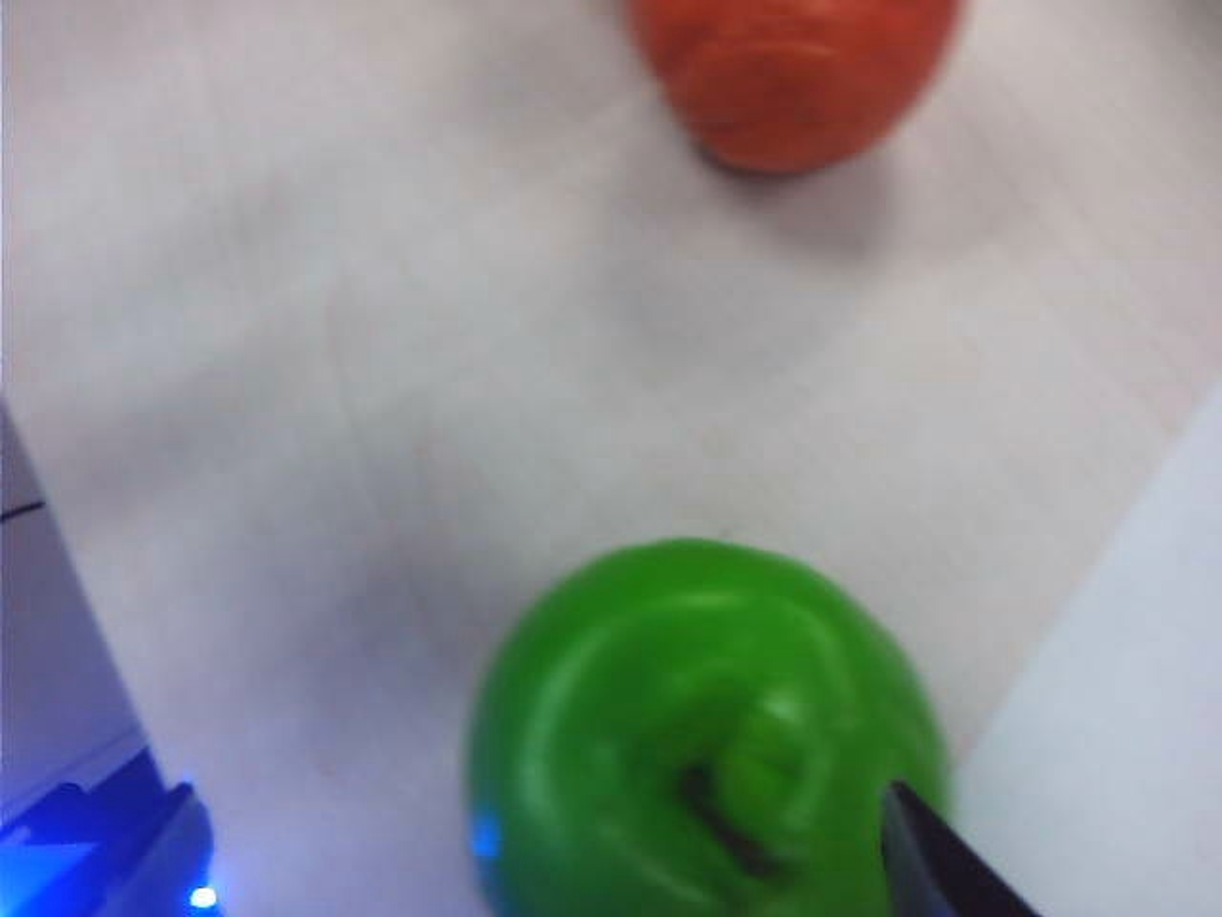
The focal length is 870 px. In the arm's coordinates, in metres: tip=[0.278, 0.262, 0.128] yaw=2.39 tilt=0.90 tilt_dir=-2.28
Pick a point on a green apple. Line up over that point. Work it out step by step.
Green apple: at (697, 717)
Spot straight below the gripper: (573, 788)
Error right in the image: about 0.018 m
Error up in the image: about 0.010 m
Image right, in the arm's axes = (cos(yaw), sin(yaw)) = (cos(2.39), sin(2.39)) = (-0.731, 0.683)
Image up, in the arm's axes = (-sin(yaw), cos(yaw)) = (-0.683, -0.731)
Move = error right * image right + error up * image up = 0.018 * (-0.731, 0.683) + 0.010 * (-0.683, -0.731) = (-0.020, 0.005) m
Target = tip + move = (0.278, 0.262) + (-0.020, 0.005) = (0.258, 0.267) m
Length of the move = sqrt((-0.020)^2 + 0.005^2) = 0.021 m
Lined up already (within 0.02 m)? 0.021 >= 0.02, so no
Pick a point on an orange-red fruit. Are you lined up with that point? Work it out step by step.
Orange-red fruit: at (783, 85)
Spot straight below the gripper: (573, 788)
Error right in the image: about 0.038 m
Error up in the image: about 0.135 m
Image right, in the arm's axes = (cos(yaw), sin(yaw)) = (cos(2.39), sin(2.39)) = (-0.731, 0.683)
Image up, in the arm's axes = (-sin(yaw), cos(yaw)) = (-0.683, -0.731)
Move = error right * image right + error up * image up = 0.038 * (-0.731, 0.683) + 0.135 * (-0.683, -0.731) = (-0.120, -0.073) m
Target = tip + move = (0.278, 0.262) + (-0.120, -0.073) = (0.158, 0.189) m
Length of the move = sqrt((-0.120)^2 + (-0.073)^2) = 0.140 m
Lined up (within 0.02 m)? 0.140 >= 0.02, so no
